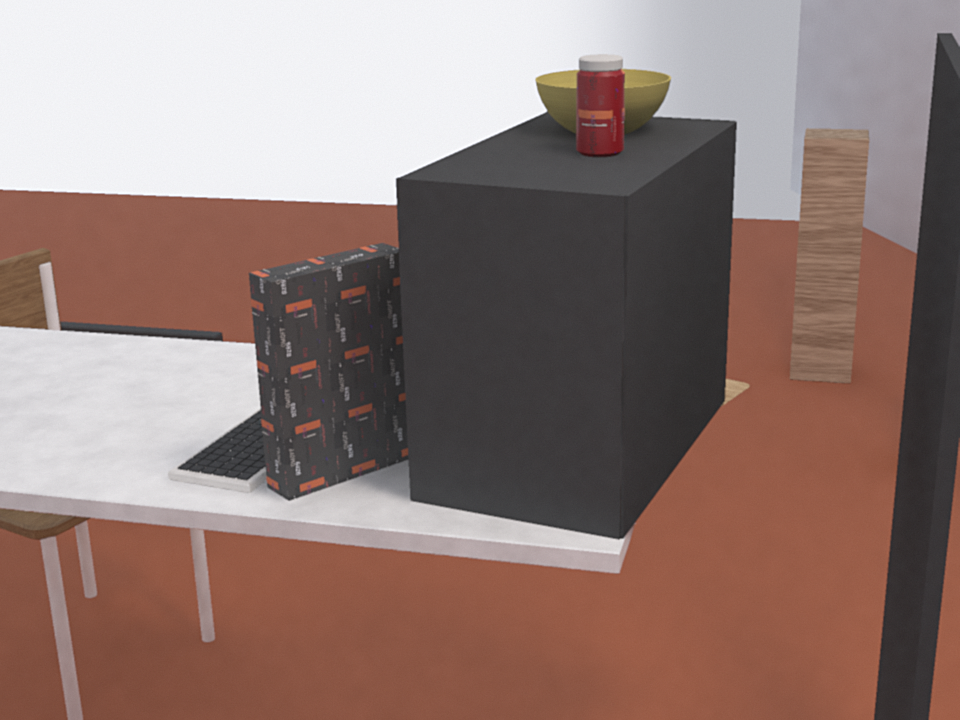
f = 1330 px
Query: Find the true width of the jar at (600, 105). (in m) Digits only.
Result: 0.06
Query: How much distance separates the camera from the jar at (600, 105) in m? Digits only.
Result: 1.66
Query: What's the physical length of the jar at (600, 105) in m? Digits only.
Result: 0.13
